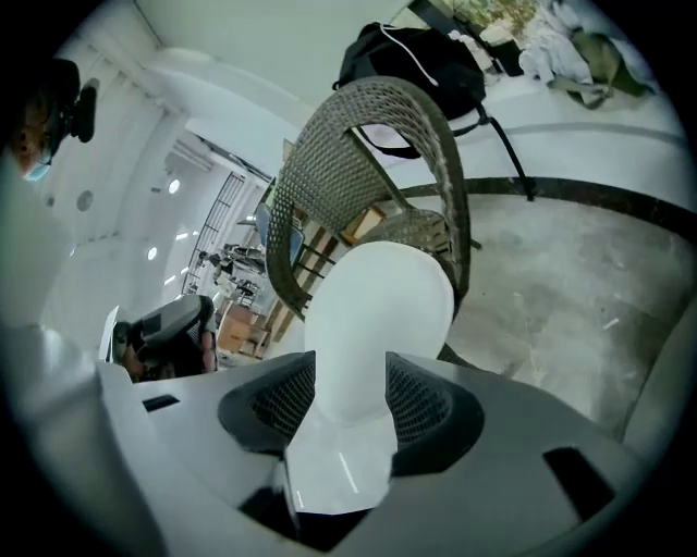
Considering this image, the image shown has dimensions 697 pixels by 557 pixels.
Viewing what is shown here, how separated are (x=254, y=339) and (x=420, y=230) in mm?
2828

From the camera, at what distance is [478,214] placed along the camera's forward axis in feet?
1.876

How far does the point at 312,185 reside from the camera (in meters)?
0.427

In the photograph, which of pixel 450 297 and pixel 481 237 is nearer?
pixel 450 297

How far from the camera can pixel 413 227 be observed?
1.030 ft

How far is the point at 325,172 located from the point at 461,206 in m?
0.368

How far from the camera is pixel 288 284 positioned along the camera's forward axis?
1.619 feet

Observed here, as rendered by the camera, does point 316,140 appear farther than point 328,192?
No

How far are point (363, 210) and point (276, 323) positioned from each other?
2252mm

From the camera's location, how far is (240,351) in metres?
2.128

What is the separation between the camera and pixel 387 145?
0.563 meters

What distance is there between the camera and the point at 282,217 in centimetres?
48.6

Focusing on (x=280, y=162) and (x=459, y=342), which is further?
(x=280, y=162)

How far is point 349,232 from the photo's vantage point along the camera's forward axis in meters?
1.051

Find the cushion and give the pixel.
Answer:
(381, 305)

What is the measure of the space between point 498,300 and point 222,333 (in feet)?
9.192

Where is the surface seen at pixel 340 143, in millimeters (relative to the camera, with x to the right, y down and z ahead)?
(-19, -296, 309)

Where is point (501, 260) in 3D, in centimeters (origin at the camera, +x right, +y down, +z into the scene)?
(51.9, -5.1, 44.2)
